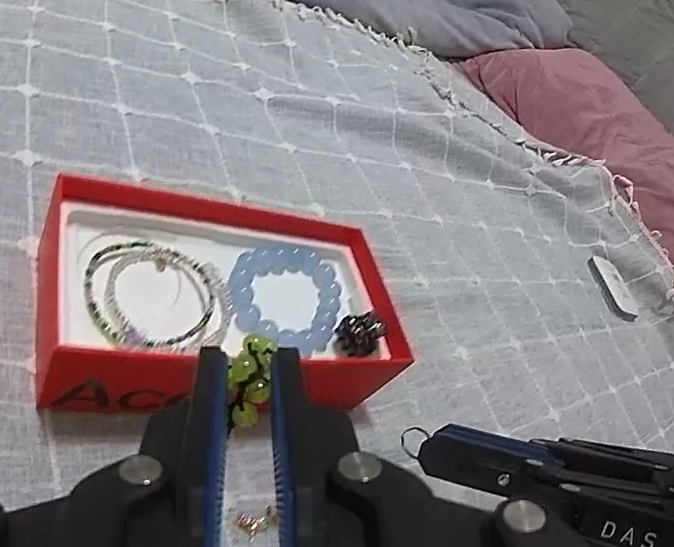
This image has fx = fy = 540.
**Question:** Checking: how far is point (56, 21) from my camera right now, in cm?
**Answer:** about 38.6 cm

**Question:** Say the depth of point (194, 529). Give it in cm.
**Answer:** about 6.9 cm

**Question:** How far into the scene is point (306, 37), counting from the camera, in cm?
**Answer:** about 61.2 cm

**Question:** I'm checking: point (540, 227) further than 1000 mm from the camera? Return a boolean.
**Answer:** false

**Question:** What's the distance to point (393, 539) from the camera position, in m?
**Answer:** about 0.067 m

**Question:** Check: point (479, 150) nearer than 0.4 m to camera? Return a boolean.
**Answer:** false

